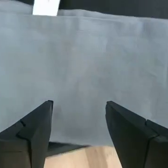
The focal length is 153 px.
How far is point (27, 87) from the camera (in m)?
0.16
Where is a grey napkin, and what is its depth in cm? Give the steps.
Position in the image: (78, 88)
Edge pixels: (72, 143), (85, 11)
Apparent span = sqrt((85 - 72)**2 + (143 - 11)**2) = 133 px
Real span ~ 13.5 cm
Depth = focal length * real span / apparent span = 153 * 13.5 / 133 = 15.5 cm
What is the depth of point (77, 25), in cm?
15.4
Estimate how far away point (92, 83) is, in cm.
15.2
